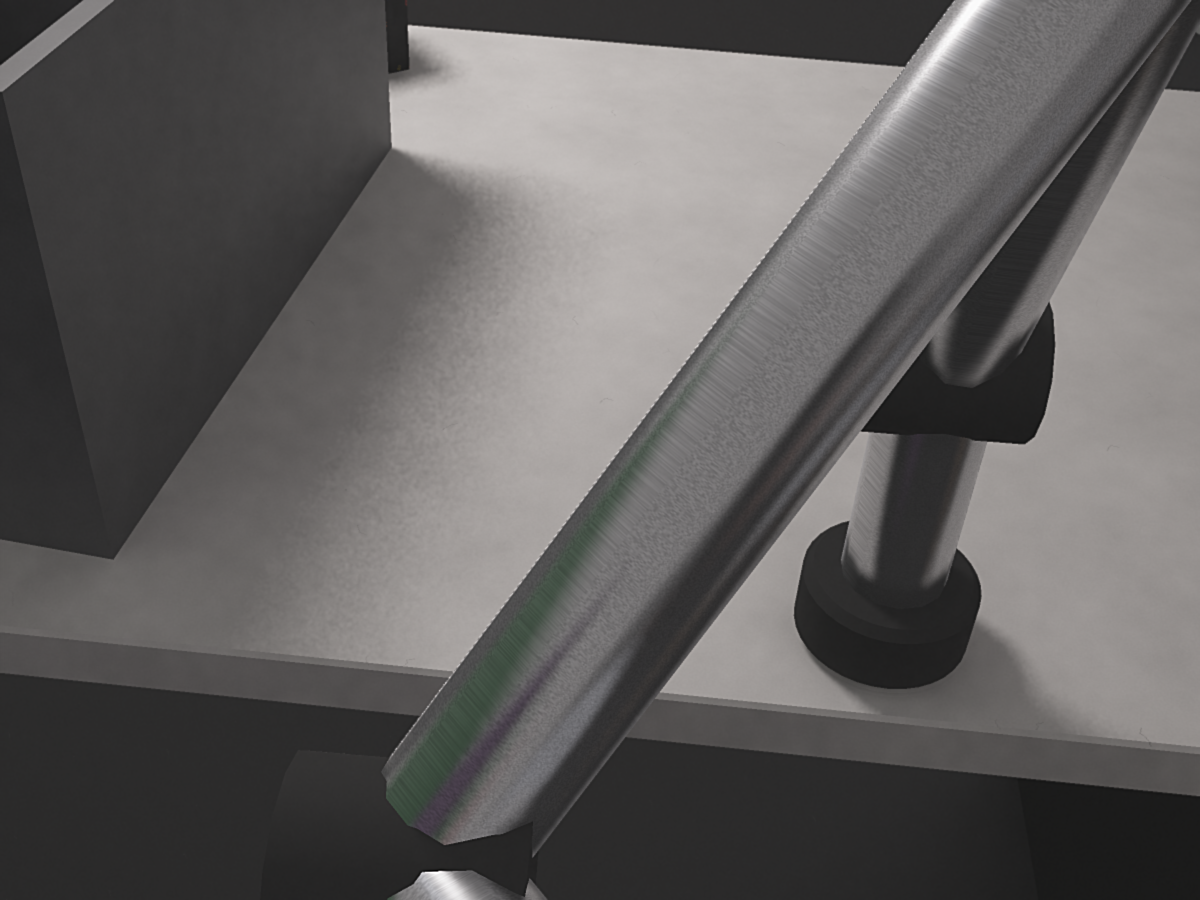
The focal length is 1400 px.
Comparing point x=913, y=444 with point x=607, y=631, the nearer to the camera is point x=607, y=631.
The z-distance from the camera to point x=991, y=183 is 12.2 inches.
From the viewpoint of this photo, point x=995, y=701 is 22.7 inches away.
